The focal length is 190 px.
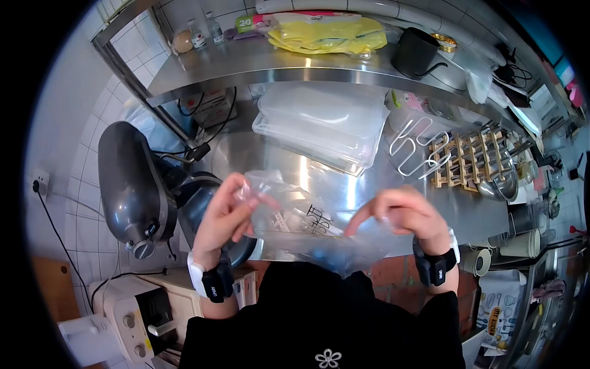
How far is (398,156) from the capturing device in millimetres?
616

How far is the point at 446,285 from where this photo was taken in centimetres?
24.1

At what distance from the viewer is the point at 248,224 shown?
10.11 inches

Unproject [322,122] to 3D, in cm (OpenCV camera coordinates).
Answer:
(2.8, -19.8, 49.4)

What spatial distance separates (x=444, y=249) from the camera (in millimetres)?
228

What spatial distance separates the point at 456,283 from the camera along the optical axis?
0.25 metres

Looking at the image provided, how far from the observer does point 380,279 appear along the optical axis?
4.058ft

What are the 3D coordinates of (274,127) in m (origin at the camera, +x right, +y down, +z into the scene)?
(-0.105, -0.189, 0.505)

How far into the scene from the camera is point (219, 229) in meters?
0.21

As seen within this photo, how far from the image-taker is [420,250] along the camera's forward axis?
257 millimetres

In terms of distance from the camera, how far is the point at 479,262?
80.3cm

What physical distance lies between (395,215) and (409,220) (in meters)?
0.02

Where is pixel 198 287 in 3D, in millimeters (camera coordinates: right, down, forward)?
(-181, 148, 234)
